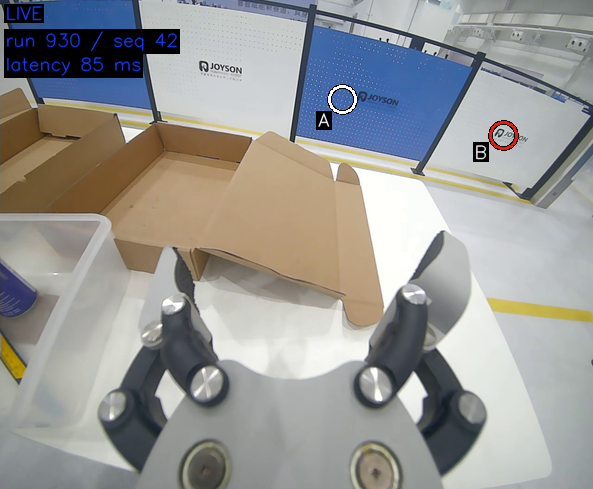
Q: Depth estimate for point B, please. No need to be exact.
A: ~2.1 m.
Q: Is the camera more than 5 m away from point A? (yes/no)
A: No.
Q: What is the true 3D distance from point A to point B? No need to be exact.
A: ~1.7 m.
